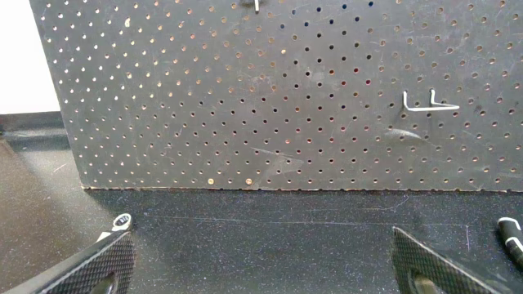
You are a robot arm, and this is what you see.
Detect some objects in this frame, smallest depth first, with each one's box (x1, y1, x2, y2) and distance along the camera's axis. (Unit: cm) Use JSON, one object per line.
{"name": "white metal pegboard hook", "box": [403, 88, 459, 112], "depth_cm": 28.0}
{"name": "black pegboard", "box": [31, 0, 523, 190], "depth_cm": 30.3}

